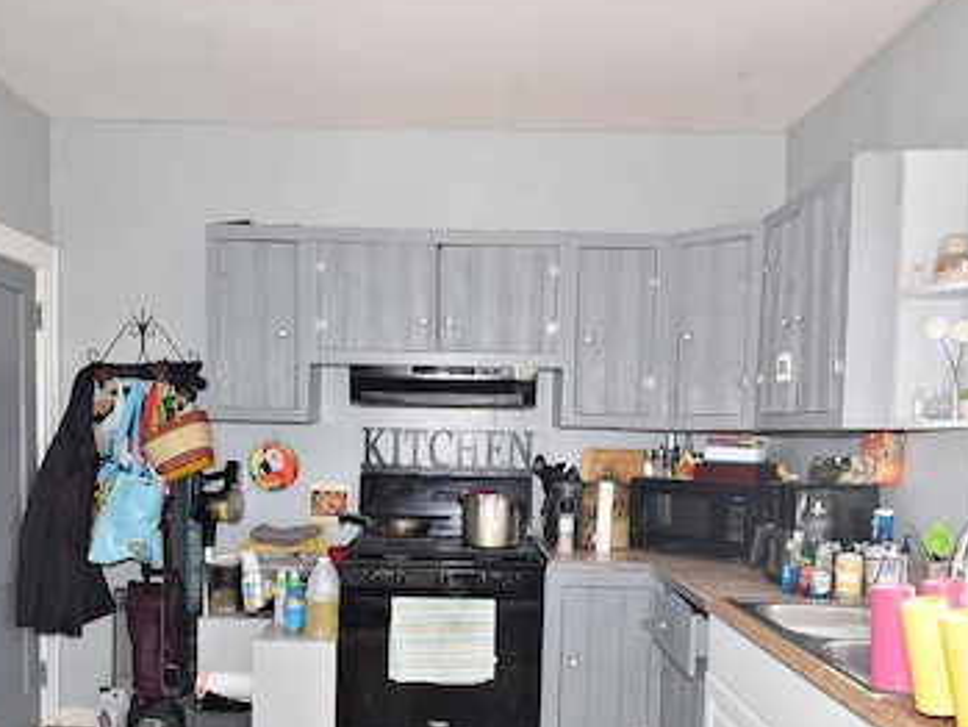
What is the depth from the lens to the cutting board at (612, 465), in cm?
376.6
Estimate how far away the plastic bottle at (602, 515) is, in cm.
334.8
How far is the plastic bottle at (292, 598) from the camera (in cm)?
323.4
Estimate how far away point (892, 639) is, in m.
1.501
